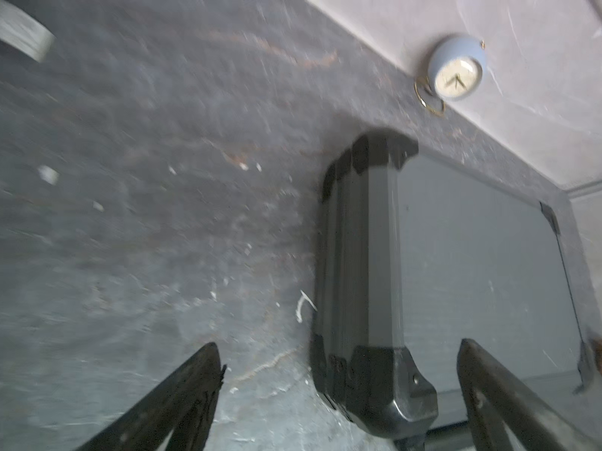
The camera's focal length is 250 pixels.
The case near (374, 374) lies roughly 3.1 inches from the fingertips.
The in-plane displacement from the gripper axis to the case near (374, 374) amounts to 0.9 inches to the right and 2.6 inches down.
